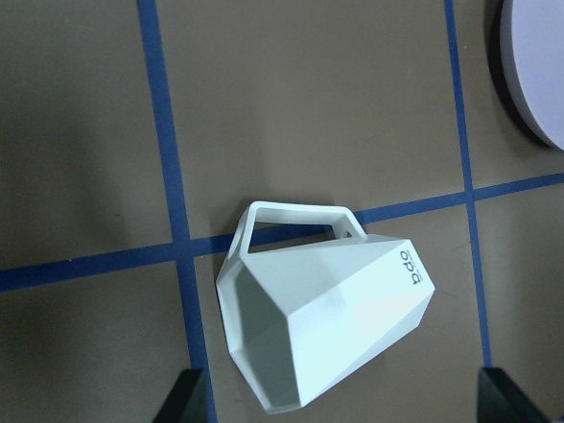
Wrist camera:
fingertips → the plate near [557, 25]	426 millimetres
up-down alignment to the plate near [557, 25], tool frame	212 millimetres up
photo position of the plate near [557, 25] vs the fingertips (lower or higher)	higher
